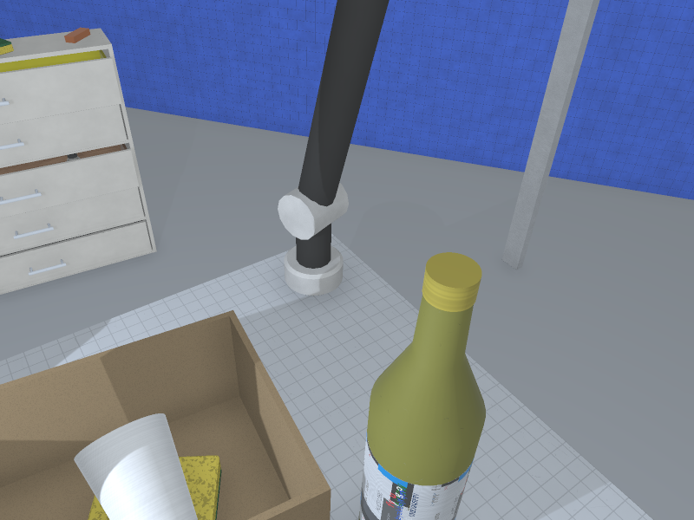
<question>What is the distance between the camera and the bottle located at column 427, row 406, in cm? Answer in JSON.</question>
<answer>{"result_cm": 34.5}</answer>
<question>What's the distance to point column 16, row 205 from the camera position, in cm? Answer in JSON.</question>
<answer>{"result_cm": 178.4}</answer>
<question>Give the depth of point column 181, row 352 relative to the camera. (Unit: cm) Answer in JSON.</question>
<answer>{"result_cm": 53.0}</answer>
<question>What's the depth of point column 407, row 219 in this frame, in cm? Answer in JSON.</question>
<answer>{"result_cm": 241.2}</answer>
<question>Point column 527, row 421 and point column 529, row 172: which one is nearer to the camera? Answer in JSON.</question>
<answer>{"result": "point column 527, row 421"}</answer>
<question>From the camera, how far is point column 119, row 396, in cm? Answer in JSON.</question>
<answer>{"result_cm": 52.4}</answer>
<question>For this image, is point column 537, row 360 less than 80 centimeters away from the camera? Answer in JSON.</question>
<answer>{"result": false}</answer>
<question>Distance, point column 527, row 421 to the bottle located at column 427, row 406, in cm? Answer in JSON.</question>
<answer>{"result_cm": 29.8}</answer>
